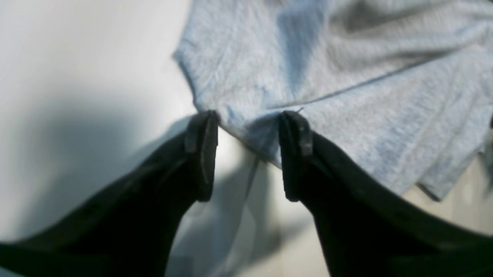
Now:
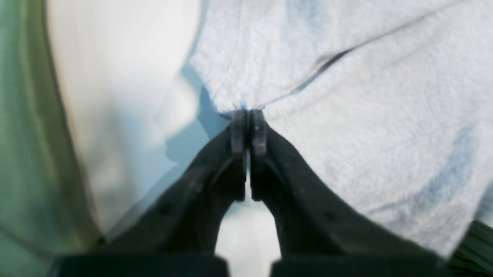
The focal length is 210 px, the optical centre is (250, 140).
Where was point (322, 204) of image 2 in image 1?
on the gripper
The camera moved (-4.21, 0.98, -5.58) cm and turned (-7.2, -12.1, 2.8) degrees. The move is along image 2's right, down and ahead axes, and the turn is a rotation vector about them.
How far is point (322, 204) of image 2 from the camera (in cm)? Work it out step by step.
In image 1: it moves with the camera, so can't triangulate
Depth by eye ≈ 6.1 cm
